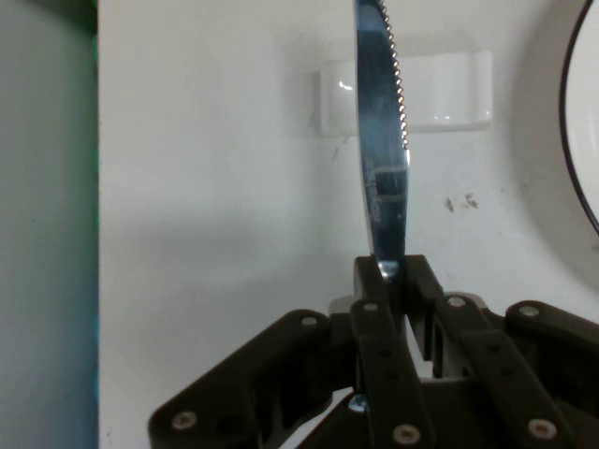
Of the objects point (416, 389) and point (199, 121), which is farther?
point (199, 121)

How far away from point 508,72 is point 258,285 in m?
0.152

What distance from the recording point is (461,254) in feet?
0.840

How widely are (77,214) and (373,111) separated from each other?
1.155 ft

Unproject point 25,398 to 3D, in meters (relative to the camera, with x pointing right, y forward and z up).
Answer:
(-0.189, 0.395, -0.121)

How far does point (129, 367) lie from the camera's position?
294 mm

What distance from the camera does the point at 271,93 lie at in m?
0.279

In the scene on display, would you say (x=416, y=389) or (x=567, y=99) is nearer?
(x=416, y=389)

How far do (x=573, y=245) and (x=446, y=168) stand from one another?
2.45 inches

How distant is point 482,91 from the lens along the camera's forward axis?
0.241m

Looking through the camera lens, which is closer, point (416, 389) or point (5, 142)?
point (416, 389)

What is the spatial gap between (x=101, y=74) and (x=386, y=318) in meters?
0.227

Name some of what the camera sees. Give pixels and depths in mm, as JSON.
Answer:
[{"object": "small white rest block", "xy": [441, 88], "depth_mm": 243}, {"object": "serrated knife", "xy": [381, 140], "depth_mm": 184}]

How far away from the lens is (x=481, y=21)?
0.851ft

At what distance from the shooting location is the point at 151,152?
29.3 cm

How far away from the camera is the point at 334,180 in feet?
0.889

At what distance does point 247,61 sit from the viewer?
11.10 inches

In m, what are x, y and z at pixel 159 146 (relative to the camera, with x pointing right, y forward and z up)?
(-0.072, 0.292, 0.040)
